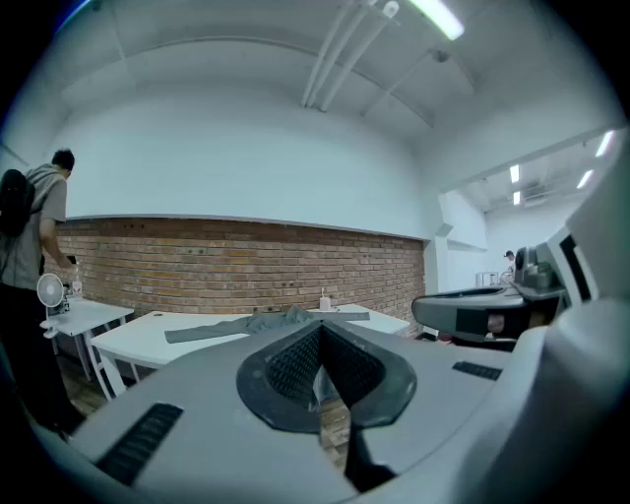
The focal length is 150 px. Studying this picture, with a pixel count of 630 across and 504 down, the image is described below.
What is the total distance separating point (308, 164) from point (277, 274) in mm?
923

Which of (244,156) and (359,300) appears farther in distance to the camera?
(359,300)

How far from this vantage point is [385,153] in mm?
1586

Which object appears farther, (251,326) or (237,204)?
(237,204)

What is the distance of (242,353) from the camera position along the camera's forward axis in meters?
0.057

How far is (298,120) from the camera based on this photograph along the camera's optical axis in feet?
3.732

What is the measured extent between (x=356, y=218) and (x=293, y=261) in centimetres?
65.7

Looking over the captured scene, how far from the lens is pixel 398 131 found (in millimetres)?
1817

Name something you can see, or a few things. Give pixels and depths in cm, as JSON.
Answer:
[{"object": "garment", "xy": [246, 322], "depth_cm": 77.0}]

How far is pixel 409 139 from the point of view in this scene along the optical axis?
1953 millimetres

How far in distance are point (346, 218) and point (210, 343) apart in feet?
3.991

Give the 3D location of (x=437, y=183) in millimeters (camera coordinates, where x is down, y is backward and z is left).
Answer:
(-981, -1695, -1725)

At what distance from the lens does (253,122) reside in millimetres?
963

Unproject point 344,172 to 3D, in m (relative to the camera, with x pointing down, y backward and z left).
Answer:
(-0.725, -1.263, -0.235)

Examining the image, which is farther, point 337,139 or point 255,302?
point 337,139

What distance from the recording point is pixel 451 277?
183.6cm

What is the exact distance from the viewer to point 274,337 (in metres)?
0.080

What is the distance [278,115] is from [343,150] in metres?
0.707
